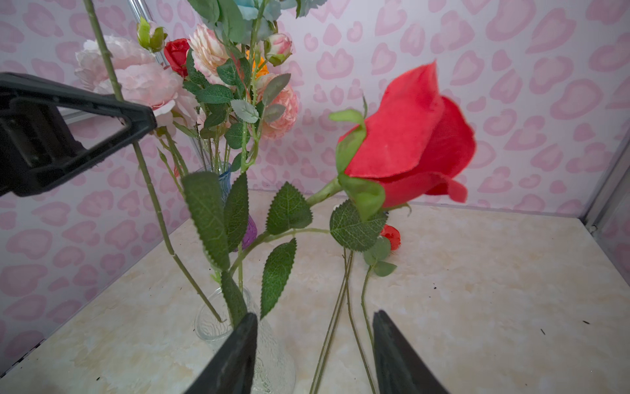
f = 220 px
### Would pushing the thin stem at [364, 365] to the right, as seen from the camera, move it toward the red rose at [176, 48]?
no

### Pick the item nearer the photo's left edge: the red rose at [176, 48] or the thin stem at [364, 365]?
the red rose

